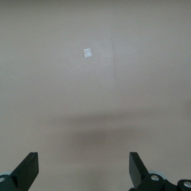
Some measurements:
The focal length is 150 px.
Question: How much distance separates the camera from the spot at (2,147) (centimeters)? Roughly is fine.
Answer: Along the camera's viewing axis, the spot at (2,147) is 62 centimeters out.

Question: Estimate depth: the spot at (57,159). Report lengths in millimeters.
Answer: The range from the camera to the spot at (57,159) is 611 millimeters.

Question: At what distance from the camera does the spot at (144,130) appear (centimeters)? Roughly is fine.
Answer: In camera coordinates, the spot at (144,130) has a depth of 58 centimeters.

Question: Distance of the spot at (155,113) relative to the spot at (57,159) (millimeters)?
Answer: The vector from the spot at (57,159) to the spot at (155,113) has a length of 421 millimeters.

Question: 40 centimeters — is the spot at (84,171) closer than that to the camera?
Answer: no

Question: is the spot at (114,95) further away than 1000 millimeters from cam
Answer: no

